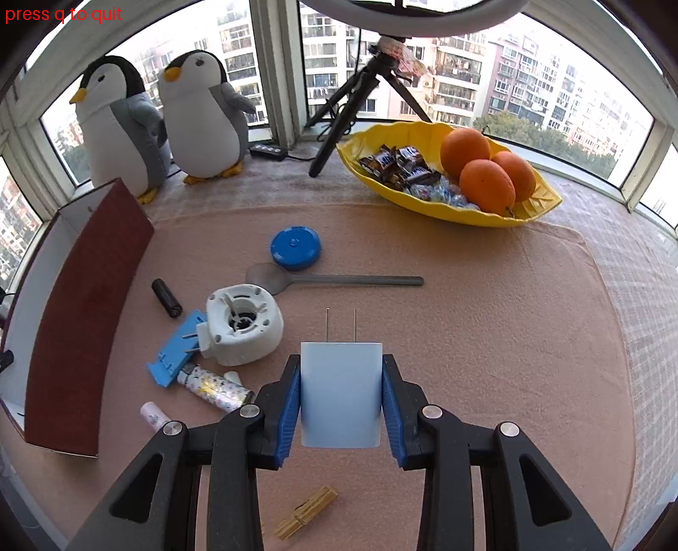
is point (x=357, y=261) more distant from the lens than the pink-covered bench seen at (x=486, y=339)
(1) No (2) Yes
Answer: (2) Yes
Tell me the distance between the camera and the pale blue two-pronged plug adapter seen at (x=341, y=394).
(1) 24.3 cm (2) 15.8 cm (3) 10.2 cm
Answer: (3) 10.2 cm
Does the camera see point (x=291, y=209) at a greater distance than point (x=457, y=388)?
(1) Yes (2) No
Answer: (1) Yes
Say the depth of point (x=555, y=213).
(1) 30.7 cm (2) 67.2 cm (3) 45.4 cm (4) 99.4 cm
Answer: (1) 30.7 cm
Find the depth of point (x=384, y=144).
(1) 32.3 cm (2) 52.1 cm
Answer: (1) 32.3 cm
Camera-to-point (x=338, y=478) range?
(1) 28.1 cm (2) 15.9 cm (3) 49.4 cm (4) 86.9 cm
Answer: (2) 15.9 cm
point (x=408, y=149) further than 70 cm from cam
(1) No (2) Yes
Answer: (1) No
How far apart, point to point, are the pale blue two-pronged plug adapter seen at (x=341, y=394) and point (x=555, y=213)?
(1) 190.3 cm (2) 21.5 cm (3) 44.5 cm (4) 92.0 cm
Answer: (3) 44.5 cm
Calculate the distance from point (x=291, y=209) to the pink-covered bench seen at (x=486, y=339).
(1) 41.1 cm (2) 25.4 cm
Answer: (2) 25.4 cm
